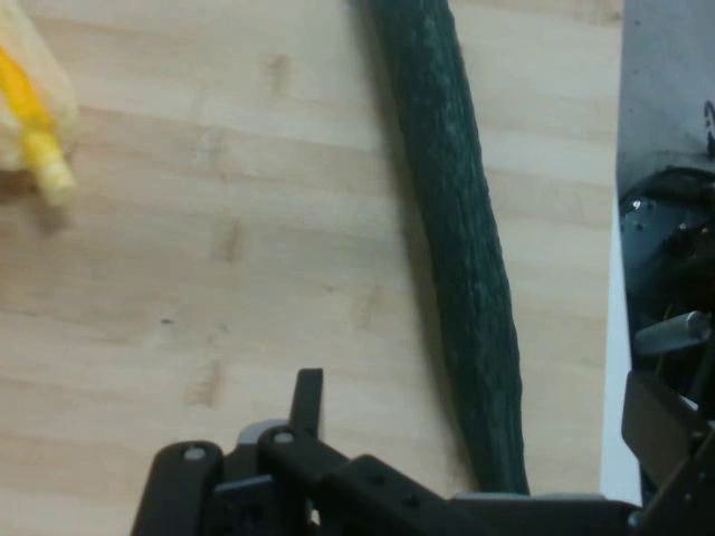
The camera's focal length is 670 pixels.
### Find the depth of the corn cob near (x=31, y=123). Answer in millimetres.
It's 306 mm away.

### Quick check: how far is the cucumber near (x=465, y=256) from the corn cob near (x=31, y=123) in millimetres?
204 mm

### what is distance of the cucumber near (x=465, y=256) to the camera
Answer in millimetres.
The camera is 307 mm from the cucumber near (x=465, y=256).

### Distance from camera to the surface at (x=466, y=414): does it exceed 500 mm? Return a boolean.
False

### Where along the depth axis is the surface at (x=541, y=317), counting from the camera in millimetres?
I'd say 339 mm.

